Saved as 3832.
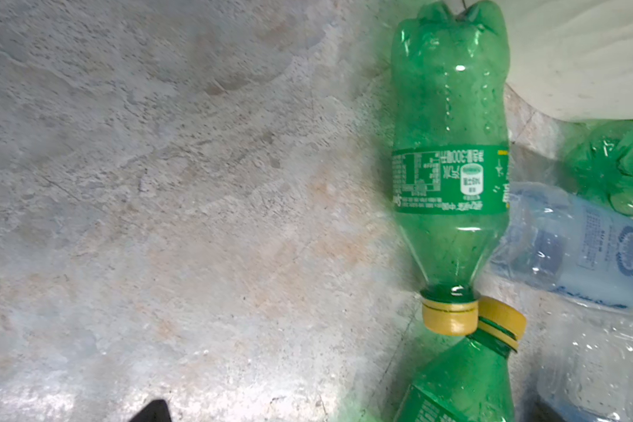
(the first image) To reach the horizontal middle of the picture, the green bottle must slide left.
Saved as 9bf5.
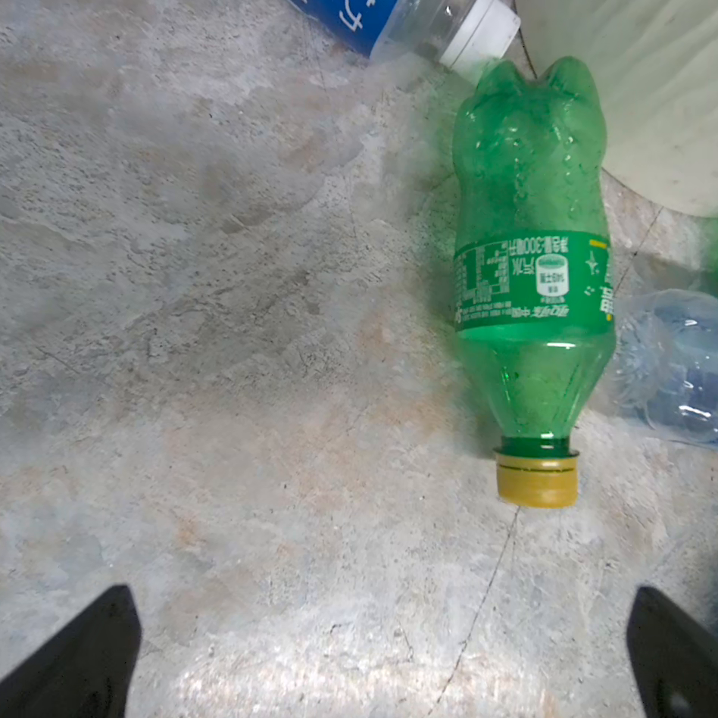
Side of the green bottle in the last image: right.
